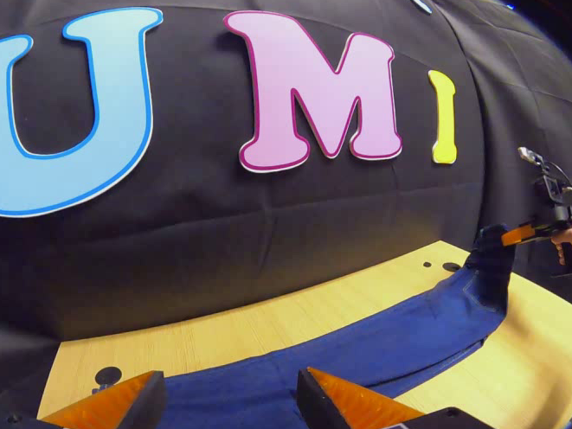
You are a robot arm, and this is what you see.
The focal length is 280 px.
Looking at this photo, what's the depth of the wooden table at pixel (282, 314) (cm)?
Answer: 51.8 centimeters
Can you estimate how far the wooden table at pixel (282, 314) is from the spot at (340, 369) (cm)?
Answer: 18.8 centimeters
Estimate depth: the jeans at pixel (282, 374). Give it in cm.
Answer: 36.2 centimeters
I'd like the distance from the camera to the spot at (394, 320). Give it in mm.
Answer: 473 millimeters
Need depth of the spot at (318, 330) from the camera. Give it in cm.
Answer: 47.2 centimeters
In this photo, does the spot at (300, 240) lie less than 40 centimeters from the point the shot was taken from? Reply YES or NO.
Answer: NO
